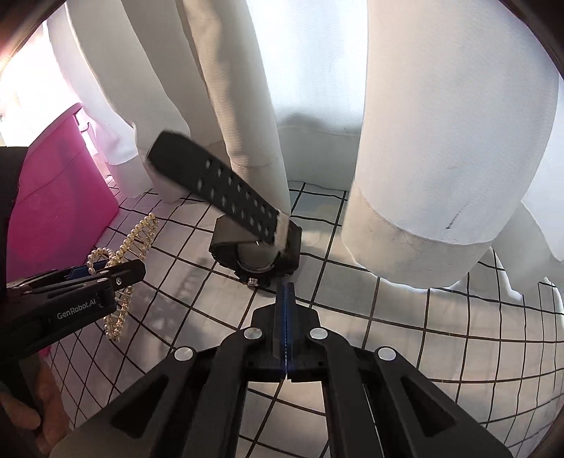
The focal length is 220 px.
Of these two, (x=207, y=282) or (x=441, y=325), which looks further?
(x=207, y=282)

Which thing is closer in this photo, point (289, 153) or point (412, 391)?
point (412, 391)

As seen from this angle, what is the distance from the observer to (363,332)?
139mm

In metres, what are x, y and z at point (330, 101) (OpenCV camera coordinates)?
(0.041, -0.120, 0.158)

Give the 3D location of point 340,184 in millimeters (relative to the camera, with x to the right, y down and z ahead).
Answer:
(61, -59, 220)

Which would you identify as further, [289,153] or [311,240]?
[289,153]

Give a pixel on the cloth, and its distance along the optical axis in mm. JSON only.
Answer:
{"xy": [387, 334], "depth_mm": 134}

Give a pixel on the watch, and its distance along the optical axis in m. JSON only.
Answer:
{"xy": [257, 254], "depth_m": 0.152}

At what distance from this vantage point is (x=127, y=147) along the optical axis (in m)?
0.218

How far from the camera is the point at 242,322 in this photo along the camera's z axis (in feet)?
0.509

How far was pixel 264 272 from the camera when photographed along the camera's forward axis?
0.516ft

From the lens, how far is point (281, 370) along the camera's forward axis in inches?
2.47

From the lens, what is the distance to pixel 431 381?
0.343ft

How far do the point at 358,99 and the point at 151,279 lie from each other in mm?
255

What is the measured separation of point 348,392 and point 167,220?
253 millimetres

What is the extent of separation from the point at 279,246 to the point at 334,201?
0.102 m

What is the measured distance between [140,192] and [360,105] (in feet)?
1.047

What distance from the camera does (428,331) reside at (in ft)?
0.420

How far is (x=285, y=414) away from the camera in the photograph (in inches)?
4.36
